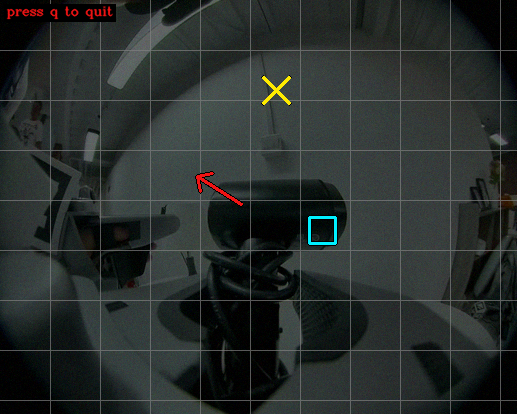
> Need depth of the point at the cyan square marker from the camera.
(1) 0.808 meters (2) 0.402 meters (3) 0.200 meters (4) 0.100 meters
4
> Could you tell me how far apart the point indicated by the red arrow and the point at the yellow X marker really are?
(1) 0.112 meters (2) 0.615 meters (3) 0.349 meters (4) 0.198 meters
2
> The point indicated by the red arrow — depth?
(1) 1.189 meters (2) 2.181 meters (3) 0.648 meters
3
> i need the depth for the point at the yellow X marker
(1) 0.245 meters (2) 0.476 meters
2
